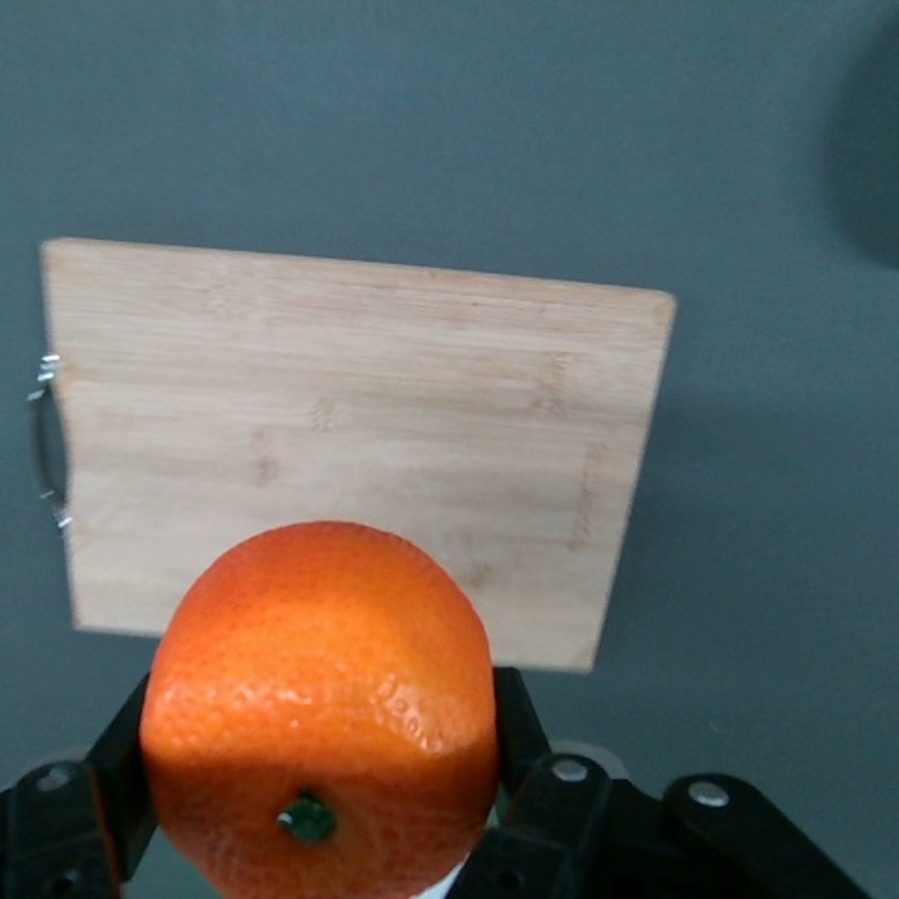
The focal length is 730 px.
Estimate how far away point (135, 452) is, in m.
0.42
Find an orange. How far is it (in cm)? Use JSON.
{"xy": [319, 716], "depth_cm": 11.4}
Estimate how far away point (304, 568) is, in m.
0.13
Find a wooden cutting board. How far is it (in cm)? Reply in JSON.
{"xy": [244, 394], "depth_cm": 40.2}
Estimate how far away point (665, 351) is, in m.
0.40
